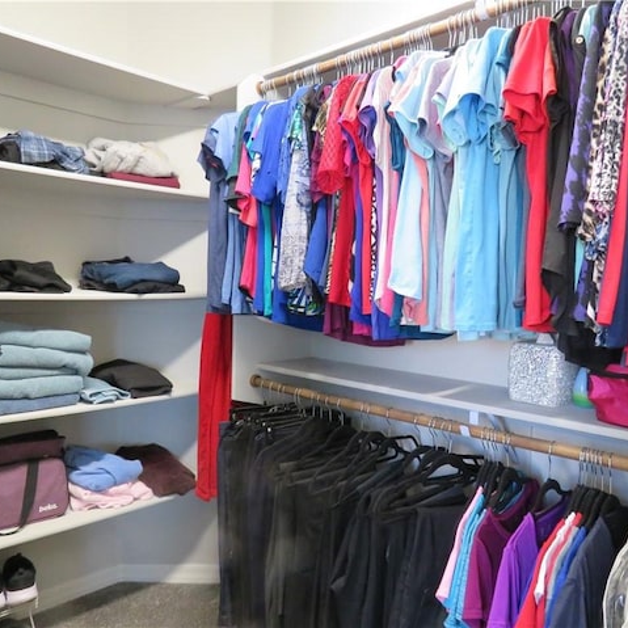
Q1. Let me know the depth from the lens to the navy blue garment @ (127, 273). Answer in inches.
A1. Depth: 91.1 inches.

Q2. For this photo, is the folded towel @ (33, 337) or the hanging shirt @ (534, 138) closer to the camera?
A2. The hanging shirt is the nearer one.

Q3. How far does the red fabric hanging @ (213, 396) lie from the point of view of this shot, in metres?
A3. Depth: 2.429 metres.

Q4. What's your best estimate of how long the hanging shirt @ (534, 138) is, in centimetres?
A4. around 63.2 centimetres

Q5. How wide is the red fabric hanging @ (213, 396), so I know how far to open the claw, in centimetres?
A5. I'd put it at 10.7 centimetres.

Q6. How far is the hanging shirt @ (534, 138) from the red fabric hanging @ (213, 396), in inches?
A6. About 55.1 inches, straight-line.

